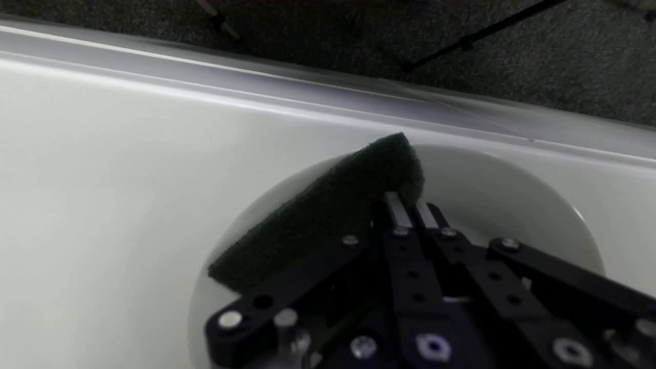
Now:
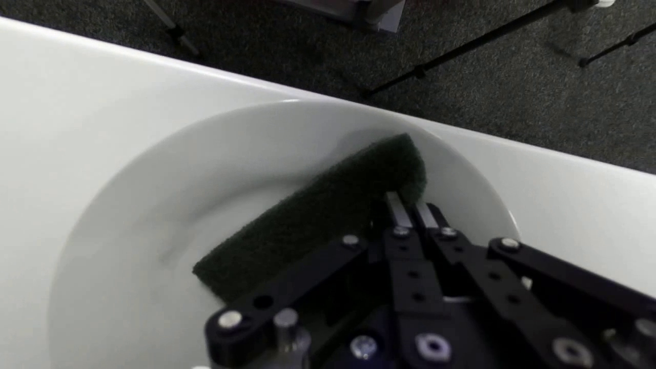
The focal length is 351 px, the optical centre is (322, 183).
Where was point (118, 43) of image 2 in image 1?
[162, 35]
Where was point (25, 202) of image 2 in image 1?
[158, 231]
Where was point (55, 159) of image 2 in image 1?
[180, 196]
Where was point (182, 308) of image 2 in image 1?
hidden
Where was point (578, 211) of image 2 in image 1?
out of view
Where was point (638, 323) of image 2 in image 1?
on the gripper
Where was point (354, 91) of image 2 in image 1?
[395, 65]
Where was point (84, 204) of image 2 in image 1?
[204, 231]
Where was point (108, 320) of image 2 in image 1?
hidden
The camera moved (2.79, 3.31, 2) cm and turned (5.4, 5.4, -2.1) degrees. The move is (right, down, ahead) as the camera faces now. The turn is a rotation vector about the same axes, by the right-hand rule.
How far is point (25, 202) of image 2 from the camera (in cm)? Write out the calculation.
In image 1: (158, 231)
Lens distortion: small
Corrected for the turn = (158, 231) rotated by (-5.4, -5.4, 2.1) degrees = (110, 262)
Disparity in x = 110 − 25 = 85 px
Pixels from centre = 110 − 322 = -212 px
Depth = (focal length × move right − pixels from centre × move ahead) / disparity = (351 × 2.79 − (-212) × 2) / 85 = (979.29 − (-424)) / 85 = 1403.29 / 85 = 16.5 cm
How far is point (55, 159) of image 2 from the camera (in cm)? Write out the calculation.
In image 1: (180, 196)
Lens distortion: small
Corrected for the turn = (180, 196) rotated by (-5.4, -5.4, 2.1) degrees = (138, 225)
Disparity in x = 138 − 55 = 83 px
Pixels from centre = 138 − 322 = -184 px
Depth = (focal length × move right − pixels from centre × move ahead) / disparity = (351 × 2.79 − (-184) × 2) / 83 = (979.29 − (-368)) / 83 = 1347.29 / 83 = 16.2 cm
